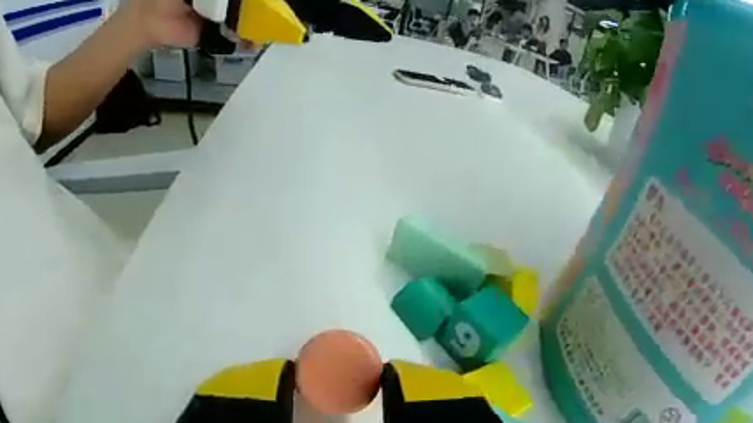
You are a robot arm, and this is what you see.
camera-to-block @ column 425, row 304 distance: 17.8 cm.
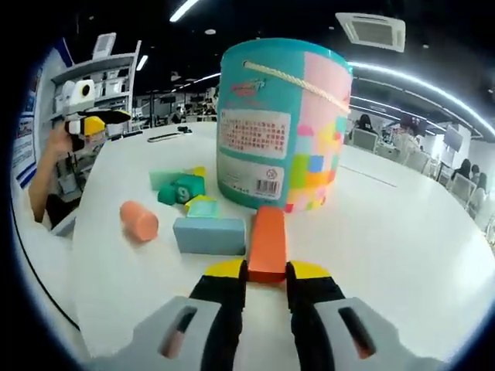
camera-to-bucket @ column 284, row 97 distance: 13.9 cm.
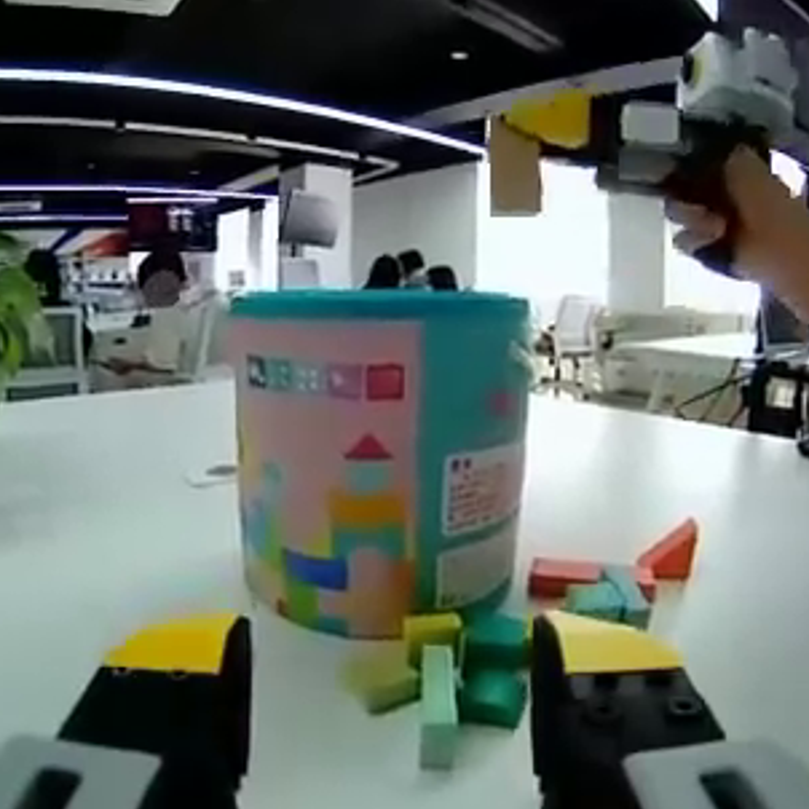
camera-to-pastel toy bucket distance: 29.0 cm.
